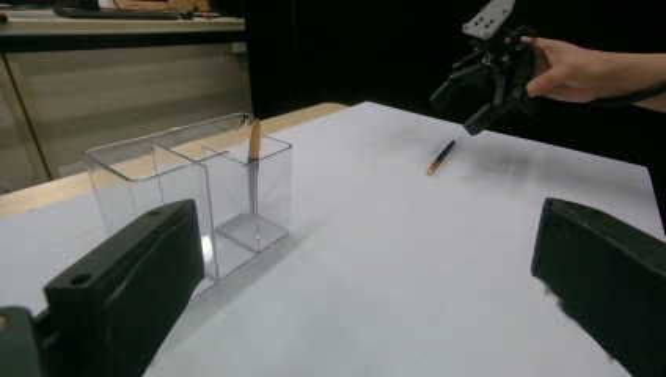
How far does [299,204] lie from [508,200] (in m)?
0.247

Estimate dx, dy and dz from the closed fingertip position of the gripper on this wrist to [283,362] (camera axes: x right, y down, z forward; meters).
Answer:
(-0.040, 0.097, 0.090)

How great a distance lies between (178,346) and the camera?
0.678 ft

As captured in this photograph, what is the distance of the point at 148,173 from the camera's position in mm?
239

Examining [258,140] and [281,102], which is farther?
[281,102]

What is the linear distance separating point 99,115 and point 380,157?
1.350 m

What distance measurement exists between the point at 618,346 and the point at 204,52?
1.884 m

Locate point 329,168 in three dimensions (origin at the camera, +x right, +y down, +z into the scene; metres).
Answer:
(-0.006, -0.025, 0.445)

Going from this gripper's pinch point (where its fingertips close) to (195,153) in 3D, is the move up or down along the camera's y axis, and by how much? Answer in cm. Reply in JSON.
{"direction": "up", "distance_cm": 3.5}

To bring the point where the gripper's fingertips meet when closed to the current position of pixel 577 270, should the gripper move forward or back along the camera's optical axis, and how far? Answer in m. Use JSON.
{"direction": "back", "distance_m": 0.040}

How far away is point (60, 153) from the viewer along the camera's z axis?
1.280m

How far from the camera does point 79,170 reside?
1.349 m

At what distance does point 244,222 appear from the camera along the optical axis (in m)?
0.255

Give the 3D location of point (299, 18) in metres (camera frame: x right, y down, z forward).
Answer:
(-0.151, -0.747, 1.487)

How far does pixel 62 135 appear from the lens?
49.77 inches

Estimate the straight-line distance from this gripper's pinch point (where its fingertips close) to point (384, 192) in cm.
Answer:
28.9

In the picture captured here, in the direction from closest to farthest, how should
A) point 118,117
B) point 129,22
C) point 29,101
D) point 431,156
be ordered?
point 431,156 → point 29,101 → point 129,22 → point 118,117

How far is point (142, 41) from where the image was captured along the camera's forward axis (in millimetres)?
1014

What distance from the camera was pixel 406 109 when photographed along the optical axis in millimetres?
1455

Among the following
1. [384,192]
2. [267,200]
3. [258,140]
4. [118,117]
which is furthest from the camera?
[118,117]

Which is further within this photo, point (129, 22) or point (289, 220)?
point (129, 22)

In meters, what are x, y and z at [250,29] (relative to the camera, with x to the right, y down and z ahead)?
(-0.331, -0.635, 1.351)

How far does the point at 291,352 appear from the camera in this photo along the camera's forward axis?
8.23 inches

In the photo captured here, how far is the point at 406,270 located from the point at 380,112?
0.463 m

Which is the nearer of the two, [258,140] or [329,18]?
[258,140]

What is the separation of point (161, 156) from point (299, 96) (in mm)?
1510

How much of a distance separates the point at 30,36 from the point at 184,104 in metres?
0.866
